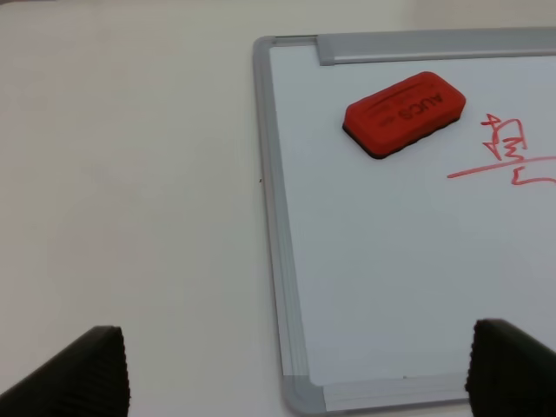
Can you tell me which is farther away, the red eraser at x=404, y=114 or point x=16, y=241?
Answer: red eraser at x=404, y=114
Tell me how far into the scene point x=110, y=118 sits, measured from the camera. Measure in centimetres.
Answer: 49.8
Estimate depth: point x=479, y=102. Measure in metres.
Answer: 0.518
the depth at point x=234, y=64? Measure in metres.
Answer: 0.554
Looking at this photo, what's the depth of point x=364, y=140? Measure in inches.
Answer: 18.3
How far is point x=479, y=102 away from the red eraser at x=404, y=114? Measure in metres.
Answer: 0.094
